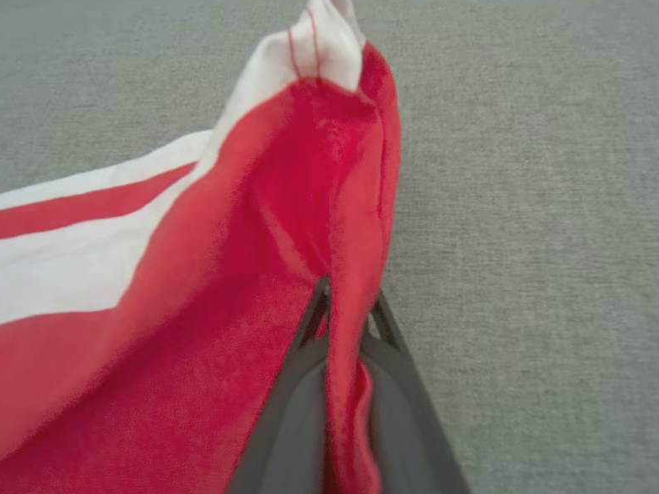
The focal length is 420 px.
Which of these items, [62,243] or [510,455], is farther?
[62,243]

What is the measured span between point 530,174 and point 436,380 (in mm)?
82

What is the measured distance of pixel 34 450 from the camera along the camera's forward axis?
4.24 inches

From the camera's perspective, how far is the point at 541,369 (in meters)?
0.118

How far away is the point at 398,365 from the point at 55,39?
247 mm

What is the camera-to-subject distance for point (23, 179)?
0.164 metres

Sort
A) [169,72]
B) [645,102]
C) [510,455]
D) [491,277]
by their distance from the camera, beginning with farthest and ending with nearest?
[169,72] → [645,102] → [491,277] → [510,455]

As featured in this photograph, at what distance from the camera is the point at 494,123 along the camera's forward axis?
0.160m

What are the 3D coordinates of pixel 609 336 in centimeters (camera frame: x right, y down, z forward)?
(8.3, 2.6, 12.1)

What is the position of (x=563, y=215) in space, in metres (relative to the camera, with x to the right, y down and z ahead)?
(0.079, -0.011, 0.140)

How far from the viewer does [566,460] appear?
0.108m

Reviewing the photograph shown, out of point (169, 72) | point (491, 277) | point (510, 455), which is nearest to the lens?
point (510, 455)

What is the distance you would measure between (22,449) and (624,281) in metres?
0.180

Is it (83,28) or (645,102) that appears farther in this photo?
(83,28)

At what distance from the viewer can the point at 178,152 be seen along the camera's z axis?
15.2 cm

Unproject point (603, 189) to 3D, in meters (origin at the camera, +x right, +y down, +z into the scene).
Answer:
(0.096, -0.020, 0.144)

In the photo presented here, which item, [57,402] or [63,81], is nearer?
[57,402]

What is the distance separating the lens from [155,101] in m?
0.180

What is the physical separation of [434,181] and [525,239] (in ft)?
0.120

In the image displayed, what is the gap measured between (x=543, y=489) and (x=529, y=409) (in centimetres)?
2.0

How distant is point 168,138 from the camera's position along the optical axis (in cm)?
16.8

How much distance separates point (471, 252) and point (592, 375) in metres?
0.049

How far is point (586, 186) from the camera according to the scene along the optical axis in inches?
5.69
